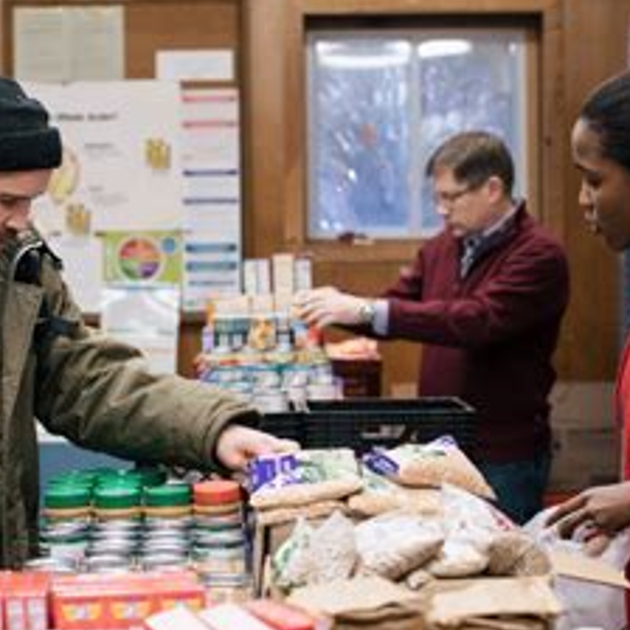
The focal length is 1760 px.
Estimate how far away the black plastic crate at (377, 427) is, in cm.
347.5
